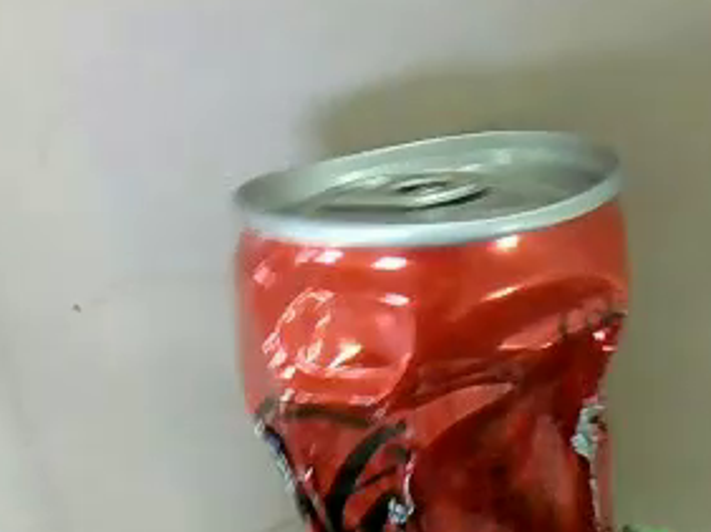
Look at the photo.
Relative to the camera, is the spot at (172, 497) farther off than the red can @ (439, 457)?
Yep.
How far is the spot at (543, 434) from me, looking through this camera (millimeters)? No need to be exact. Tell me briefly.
Estimated at 112mm.
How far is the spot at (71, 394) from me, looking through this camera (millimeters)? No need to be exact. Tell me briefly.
168mm from the camera.
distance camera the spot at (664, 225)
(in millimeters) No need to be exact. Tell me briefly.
Approximately 142mm.
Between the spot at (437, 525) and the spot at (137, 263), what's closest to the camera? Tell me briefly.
It's the spot at (437, 525).
